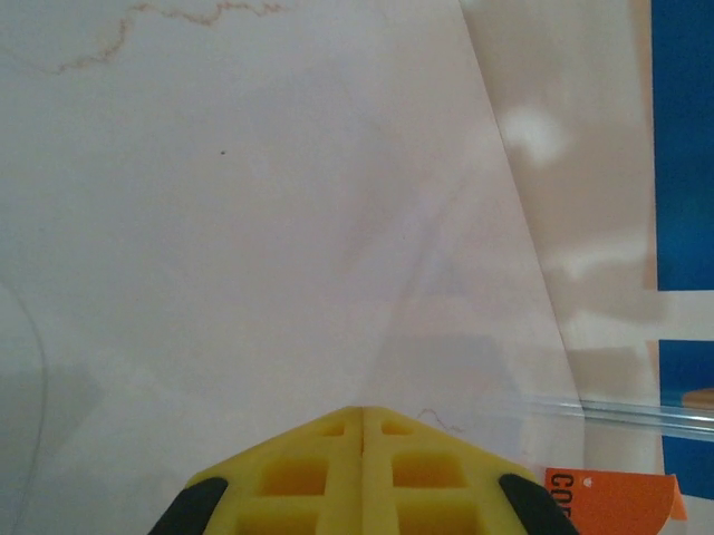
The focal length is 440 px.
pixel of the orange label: x=608, y=495
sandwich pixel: no sandwich in this image
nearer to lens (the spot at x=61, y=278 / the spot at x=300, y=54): the spot at x=61, y=278
